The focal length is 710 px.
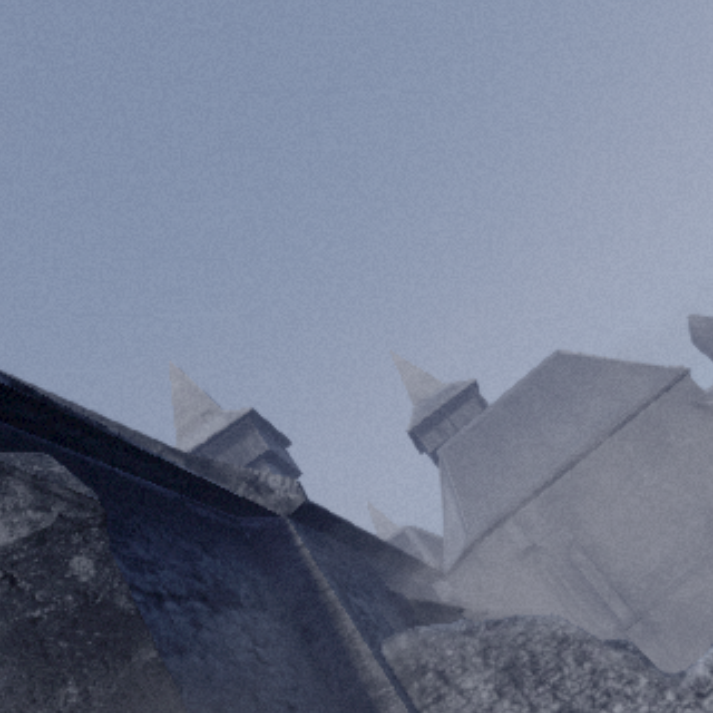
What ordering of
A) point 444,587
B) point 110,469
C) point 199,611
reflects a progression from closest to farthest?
point 199,611 → point 110,469 → point 444,587

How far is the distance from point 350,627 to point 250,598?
1722 millimetres

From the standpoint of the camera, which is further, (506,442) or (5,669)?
(506,442)

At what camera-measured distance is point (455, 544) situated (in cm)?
2777

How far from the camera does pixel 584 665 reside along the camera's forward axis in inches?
366

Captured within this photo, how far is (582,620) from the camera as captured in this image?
2440 centimetres

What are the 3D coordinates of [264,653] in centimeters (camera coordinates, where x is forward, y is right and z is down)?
(818, -103, 344)

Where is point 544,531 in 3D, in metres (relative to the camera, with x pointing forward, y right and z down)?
(25.43, 6.93, 6.44)

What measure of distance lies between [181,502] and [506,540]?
62.6 ft

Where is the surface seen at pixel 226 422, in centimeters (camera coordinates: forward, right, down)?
(2570, -455, 243)

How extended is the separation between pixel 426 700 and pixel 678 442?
709 inches

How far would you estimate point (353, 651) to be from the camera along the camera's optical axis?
9825 millimetres

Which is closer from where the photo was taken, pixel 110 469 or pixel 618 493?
pixel 110 469

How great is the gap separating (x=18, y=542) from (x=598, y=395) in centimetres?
2617

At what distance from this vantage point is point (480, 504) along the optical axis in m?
27.4

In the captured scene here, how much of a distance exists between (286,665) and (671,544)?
19247 millimetres

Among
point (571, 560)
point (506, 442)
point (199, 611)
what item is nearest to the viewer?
point (199, 611)

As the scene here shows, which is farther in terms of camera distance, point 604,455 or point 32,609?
point 604,455

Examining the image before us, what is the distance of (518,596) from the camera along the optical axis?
25.0 m

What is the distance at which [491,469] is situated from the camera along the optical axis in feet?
92.7

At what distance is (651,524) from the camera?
947 inches

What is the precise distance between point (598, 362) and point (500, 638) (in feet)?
66.6

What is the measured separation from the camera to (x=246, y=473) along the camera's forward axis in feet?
36.7
